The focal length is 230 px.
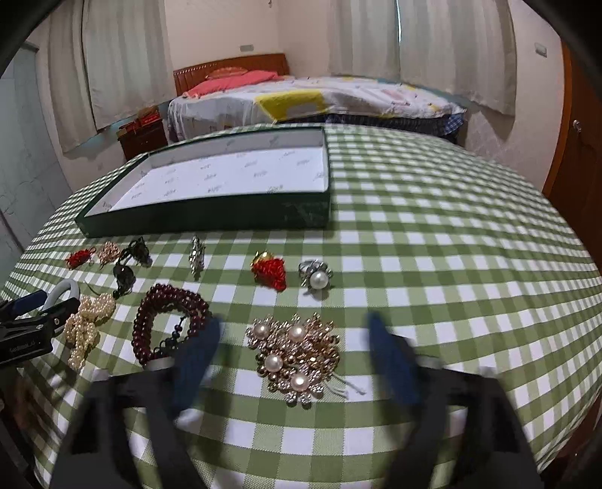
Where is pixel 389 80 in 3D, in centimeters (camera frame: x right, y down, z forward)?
(73.3, -134.9, 125.2)

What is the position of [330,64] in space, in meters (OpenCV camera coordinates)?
(0.354, -1.833, 1.597)

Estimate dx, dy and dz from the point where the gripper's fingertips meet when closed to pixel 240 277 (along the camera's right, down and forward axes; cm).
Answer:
(-3.9, -2.3, 3.0)

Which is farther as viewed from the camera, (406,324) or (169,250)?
(169,250)

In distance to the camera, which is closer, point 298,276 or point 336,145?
point 298,276

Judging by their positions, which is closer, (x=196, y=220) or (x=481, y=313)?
(x=481, y=313)

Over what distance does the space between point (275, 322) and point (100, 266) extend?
0.207 meters

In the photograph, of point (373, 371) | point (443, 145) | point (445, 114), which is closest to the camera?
point (373, 371)

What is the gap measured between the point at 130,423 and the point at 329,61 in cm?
252.0

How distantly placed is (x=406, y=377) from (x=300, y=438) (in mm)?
59

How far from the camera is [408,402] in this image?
0.198 feet

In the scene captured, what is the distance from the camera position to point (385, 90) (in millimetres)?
857

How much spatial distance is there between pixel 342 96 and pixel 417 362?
2.560ft

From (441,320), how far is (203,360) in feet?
0.440

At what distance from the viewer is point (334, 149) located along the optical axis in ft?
1.058

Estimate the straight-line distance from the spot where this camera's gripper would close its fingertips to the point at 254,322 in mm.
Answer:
24

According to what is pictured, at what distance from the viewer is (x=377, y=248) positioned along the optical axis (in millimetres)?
168

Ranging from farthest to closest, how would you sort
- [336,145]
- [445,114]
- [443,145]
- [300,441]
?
[445,114] > [443,145] > [336,145] > [300,441]

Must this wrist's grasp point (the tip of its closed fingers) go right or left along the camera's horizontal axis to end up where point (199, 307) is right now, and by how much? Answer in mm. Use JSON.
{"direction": "left", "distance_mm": 60}

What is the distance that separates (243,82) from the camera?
1.623 metres

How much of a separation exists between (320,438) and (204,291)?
11.8 cm

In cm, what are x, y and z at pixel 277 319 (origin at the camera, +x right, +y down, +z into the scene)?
(-1.0, 3.7, 13.4)

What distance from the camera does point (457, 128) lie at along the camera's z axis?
95.2 centimetres

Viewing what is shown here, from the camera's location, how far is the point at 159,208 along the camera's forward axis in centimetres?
18.2

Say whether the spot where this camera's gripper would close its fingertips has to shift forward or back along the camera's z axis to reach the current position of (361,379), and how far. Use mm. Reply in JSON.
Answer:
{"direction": "back", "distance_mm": 26}

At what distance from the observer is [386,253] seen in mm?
164

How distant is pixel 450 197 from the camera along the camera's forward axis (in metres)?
0.217
